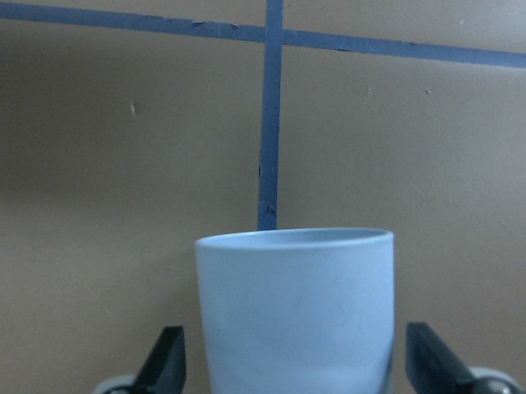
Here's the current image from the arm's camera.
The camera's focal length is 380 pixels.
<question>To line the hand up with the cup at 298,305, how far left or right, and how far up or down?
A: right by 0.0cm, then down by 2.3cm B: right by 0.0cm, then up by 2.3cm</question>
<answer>B</answer>
